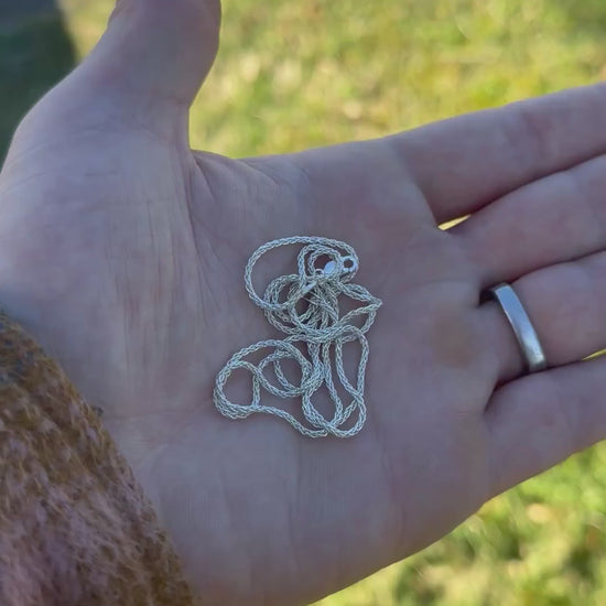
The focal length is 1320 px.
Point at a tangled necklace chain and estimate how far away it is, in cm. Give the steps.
Location: (306, 333)
Edge pixels: (293, 425), (322, 238)
Span in pixels = sqrt((322 - 293)^2 + (425 - 238)^2) = 189 px
Actual span ≈ 4.1 cm
Distance = focal length * actual span / span in pixels = 1320 * 4.1 / 189 = 28.6 cm
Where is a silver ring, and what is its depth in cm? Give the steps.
Location: (520, 326)
Edge pixels: (499, 284), (542, 369)
Span in pixels = sqrt((542 - 499)^2 + (369 - 284)^2) = 95 px
Actual span ≈ 2.1 cm
Distance = focal length * actual span / span in pixels = 1320 * 2.1 / 95 = 29.2 cm
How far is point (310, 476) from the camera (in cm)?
27.5
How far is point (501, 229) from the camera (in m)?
0.307
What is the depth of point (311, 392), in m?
0.282
